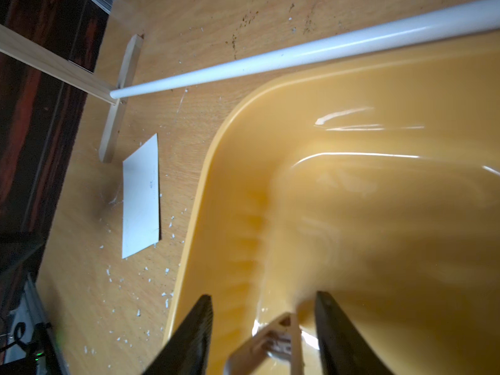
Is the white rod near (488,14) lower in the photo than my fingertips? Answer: no
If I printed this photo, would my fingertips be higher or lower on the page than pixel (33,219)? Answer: lower
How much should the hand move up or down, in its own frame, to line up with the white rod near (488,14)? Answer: 4.4 inches up
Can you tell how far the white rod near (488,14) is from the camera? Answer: 4.0 inches
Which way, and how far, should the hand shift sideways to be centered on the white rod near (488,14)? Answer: 4.3 inches right
